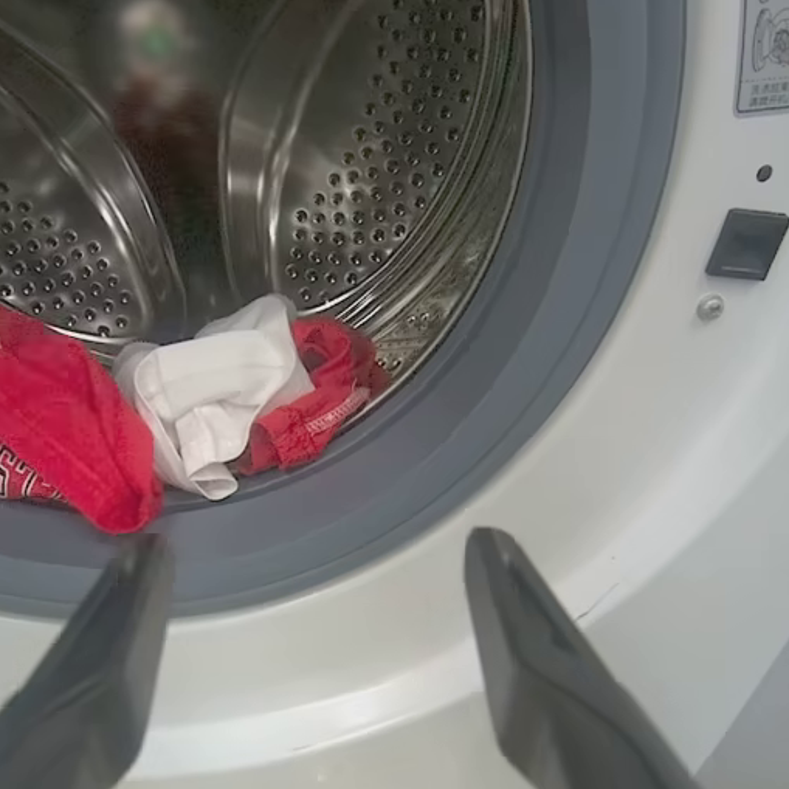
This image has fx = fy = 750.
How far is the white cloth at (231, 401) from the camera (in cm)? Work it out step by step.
Real span ~ 7.5 cm
Edges: (152, 430), (308, 374)
Span in the image = sqrt((308 - 152)**2 + (430 - 374)**2) = 166 px
Depth = focal length * real span / span in the image = 750 * 7.5 / 166 = 33.9 cm
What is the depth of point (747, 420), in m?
0.27
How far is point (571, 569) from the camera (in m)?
0.31
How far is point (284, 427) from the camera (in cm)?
33.4
